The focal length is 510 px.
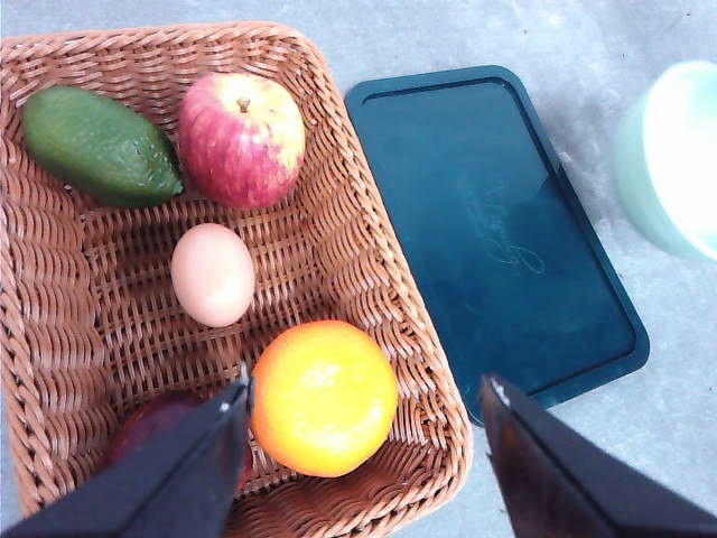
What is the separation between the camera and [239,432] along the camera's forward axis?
11.0 centimetres

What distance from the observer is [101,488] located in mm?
78

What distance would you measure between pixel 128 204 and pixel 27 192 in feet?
0.156

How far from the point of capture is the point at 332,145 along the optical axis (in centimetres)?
31.5

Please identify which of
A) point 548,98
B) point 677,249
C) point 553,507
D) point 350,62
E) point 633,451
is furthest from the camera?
point 548,98

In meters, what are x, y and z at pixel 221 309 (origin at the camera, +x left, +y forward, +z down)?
(0.081, 0.271, 0.022)

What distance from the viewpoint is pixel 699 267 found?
43.7 cm

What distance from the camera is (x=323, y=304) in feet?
1.074

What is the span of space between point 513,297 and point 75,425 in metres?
0.281

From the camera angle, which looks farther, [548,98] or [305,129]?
[548,98]

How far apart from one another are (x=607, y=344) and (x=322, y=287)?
21.9 centimetres

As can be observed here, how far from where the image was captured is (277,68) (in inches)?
13.10

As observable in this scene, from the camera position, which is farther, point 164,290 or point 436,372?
point 164,290

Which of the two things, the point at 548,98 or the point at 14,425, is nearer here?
the point at 14,425

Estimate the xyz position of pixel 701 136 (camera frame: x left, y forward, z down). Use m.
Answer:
(-0.235, 0.365, -0.094)

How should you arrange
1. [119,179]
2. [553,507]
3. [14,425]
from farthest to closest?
1. [119,179]
2. [14,425]
3. [553,507]

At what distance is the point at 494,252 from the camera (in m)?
0.381

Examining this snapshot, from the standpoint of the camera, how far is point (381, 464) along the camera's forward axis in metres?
0.279

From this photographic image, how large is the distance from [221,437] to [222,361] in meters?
0.205

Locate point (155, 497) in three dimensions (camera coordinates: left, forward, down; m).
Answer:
(0.033, 0.077, 0.034)

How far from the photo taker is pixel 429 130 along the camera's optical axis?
40.4 cm

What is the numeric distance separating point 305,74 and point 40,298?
0.196m

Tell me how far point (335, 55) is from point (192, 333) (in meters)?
0.246
